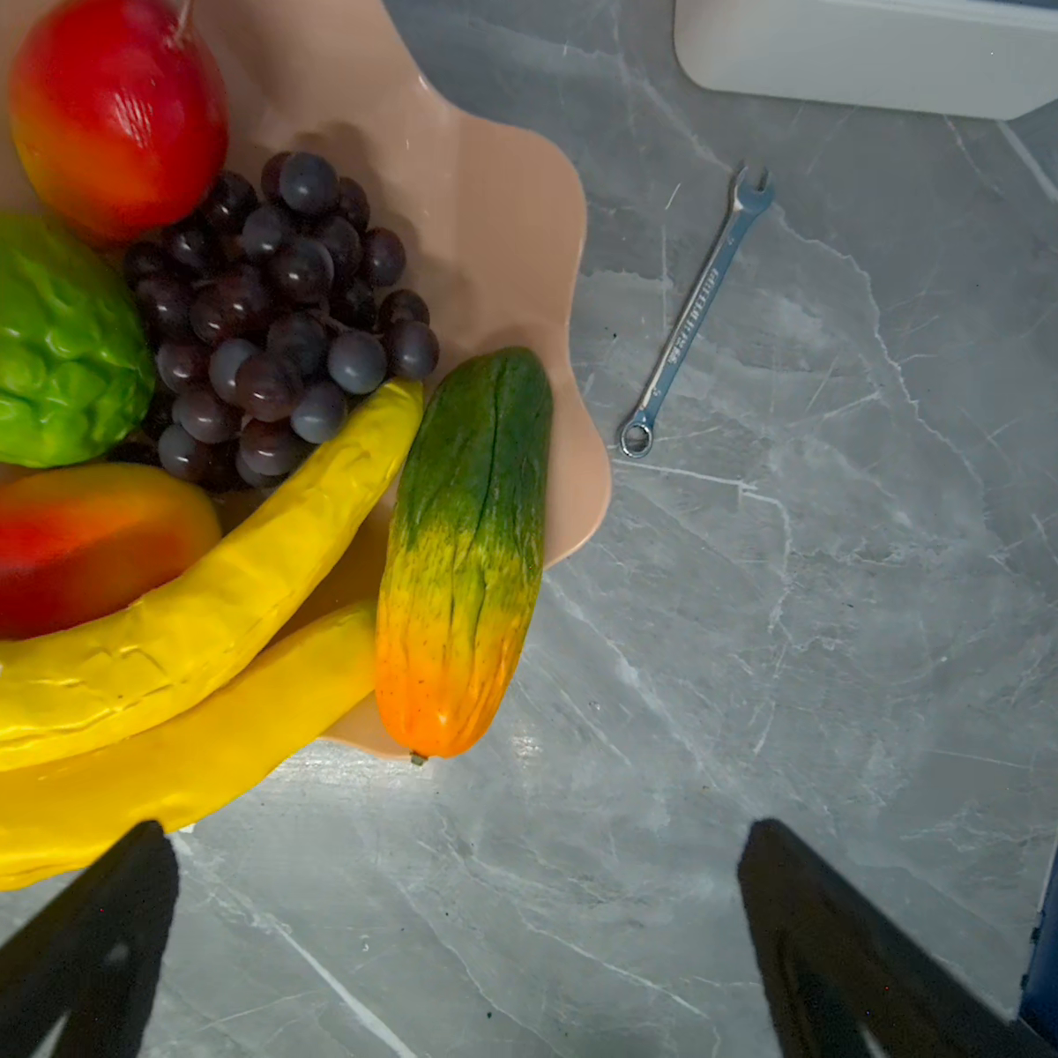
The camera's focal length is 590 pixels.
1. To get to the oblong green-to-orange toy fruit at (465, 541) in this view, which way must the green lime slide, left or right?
right
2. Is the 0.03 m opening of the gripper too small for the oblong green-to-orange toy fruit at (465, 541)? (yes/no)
yes
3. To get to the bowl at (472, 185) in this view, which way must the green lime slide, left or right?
right
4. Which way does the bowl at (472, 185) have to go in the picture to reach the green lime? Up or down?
down
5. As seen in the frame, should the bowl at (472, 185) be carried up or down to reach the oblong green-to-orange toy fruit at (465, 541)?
down
